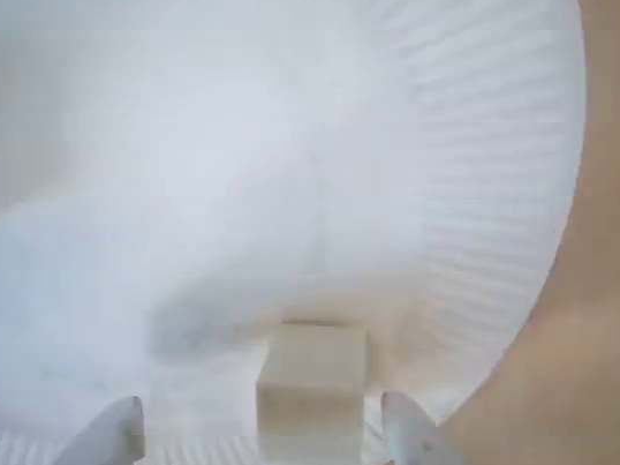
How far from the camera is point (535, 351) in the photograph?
0.154 meters

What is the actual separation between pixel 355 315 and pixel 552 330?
52 mm

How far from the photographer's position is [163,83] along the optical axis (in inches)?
4.71

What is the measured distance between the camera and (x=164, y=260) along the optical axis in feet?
0.451

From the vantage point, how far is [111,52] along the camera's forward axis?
0.379ft

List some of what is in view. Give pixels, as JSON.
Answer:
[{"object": "white plate", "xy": [489, 187]}]

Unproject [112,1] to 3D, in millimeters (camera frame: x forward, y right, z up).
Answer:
(111, -40, 45)

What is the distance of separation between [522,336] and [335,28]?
0.294ft

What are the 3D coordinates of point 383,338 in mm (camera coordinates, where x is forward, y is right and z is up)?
(150, 17, -26)

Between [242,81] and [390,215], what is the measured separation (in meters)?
0.043

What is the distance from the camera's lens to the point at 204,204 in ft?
0.433

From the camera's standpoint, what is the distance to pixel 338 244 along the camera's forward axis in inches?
5.45

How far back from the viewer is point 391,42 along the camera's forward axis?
0.119m

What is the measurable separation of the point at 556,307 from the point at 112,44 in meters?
0.121

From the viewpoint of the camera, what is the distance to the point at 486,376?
0.158 meters
